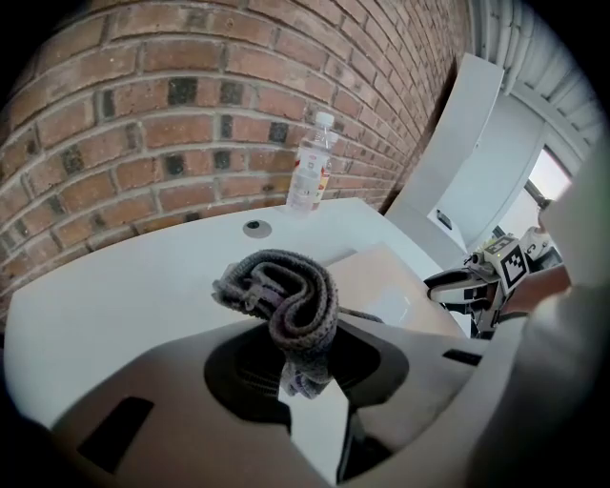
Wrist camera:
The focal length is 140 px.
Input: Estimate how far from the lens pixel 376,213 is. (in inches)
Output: Somewhere near 20 inches.
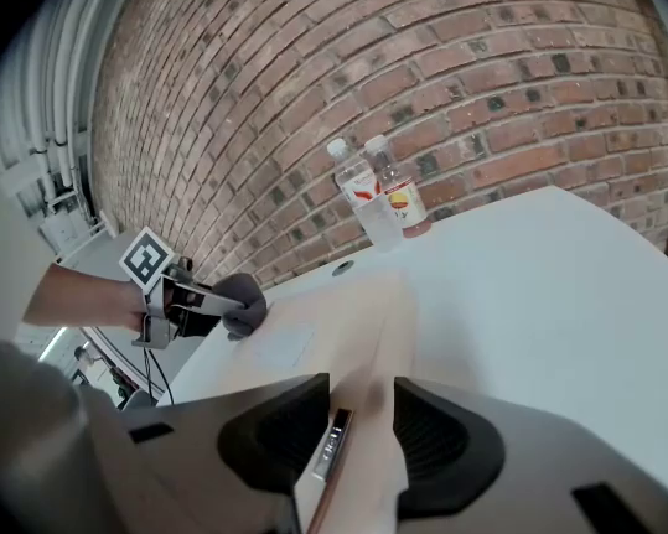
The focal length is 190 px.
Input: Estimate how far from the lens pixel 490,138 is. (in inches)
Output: Somewhere near 10 inches.
